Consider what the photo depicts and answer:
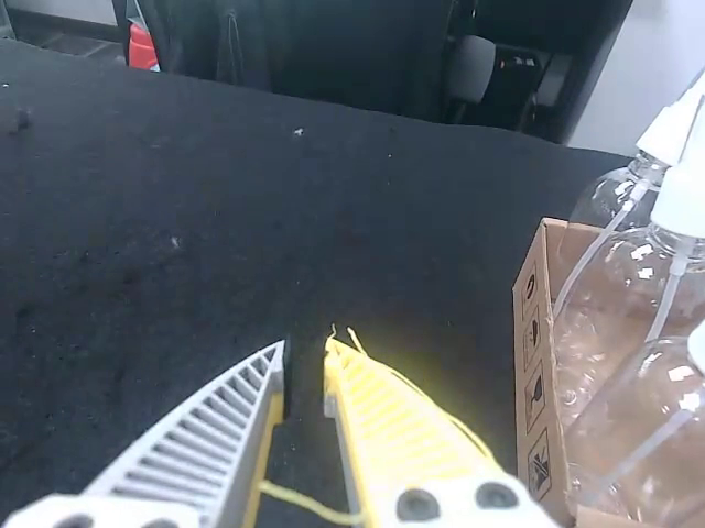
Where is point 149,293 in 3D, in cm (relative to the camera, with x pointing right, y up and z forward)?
(-10.1, -1.9, 26.6)

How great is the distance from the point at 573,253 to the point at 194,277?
19.8 centimetres

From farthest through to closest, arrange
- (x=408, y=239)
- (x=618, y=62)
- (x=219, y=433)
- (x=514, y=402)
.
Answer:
(x=618, y=62), (x=408, y=239), (x=514, y=402), (x=219, y=433)

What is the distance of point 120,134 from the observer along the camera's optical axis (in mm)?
373

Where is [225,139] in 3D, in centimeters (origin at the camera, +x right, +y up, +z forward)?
(-8.7, 9.0, 37.9)

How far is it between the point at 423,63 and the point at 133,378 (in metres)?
0.484

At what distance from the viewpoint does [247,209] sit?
322 millimetres

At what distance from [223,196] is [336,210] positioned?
75 millimetres

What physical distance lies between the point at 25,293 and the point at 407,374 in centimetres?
19.9

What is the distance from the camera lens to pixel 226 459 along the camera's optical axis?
0.284 ft

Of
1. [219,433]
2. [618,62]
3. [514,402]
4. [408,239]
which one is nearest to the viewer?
[219,433]

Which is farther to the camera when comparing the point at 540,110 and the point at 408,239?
the point at 540,110

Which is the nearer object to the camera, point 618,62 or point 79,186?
point 79,186

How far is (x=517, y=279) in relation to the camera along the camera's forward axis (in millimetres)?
280

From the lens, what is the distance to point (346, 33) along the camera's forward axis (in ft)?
1.752

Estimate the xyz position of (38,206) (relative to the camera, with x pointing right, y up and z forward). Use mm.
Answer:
(-186, 32, 310)

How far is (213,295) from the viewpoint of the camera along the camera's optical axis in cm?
26.8

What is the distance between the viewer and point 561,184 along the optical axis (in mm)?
368

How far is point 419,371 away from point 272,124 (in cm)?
24.3

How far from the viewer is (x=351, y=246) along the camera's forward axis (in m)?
0.304

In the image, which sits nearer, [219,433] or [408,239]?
[219,433]

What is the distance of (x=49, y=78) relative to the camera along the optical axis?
424 millimetres

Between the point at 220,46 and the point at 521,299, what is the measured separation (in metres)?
0.435
